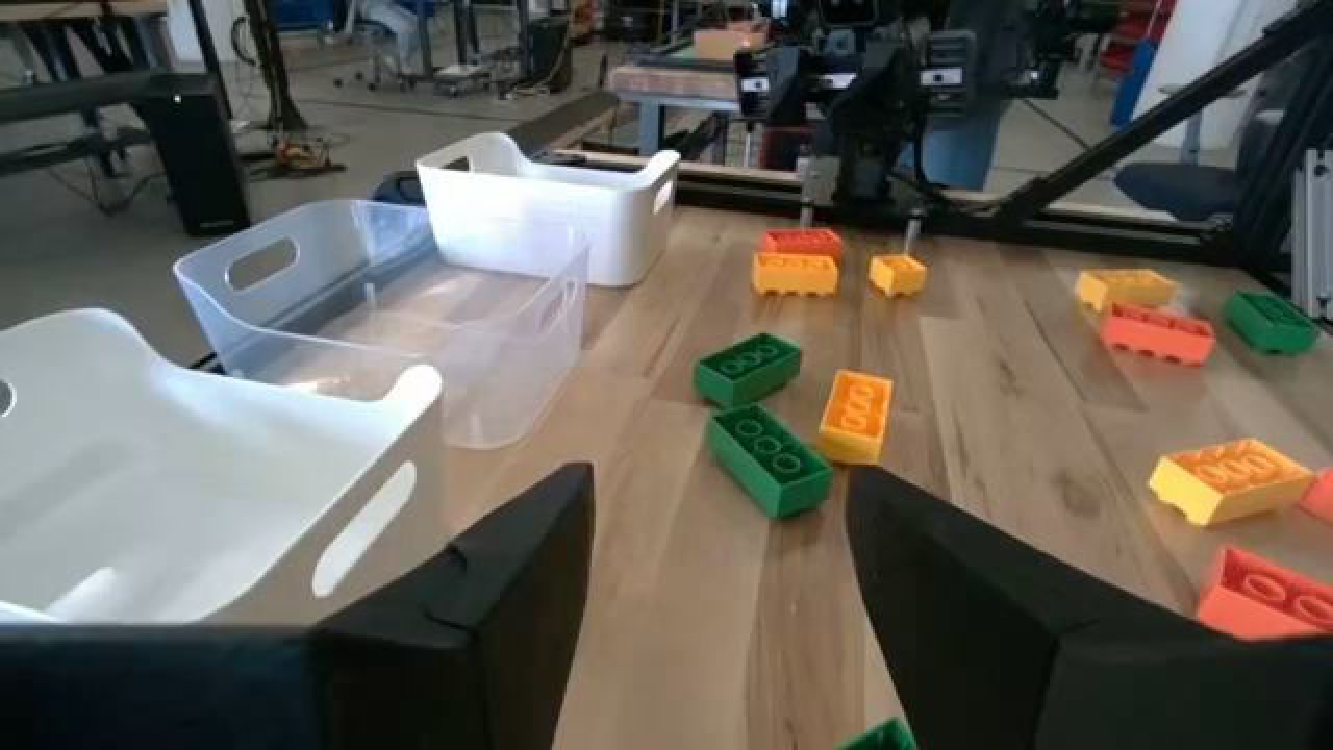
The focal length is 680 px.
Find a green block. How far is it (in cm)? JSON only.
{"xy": [784, 476], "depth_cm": 31.7}
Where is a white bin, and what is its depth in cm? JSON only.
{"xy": [613, 205], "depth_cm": 50.1}
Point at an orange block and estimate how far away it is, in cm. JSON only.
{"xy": [1261, 603], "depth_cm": 26.1}
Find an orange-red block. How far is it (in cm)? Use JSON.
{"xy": [1150, 332], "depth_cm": 47.1}
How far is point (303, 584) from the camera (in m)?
0.20
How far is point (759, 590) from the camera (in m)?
0.28
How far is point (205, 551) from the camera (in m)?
0.29
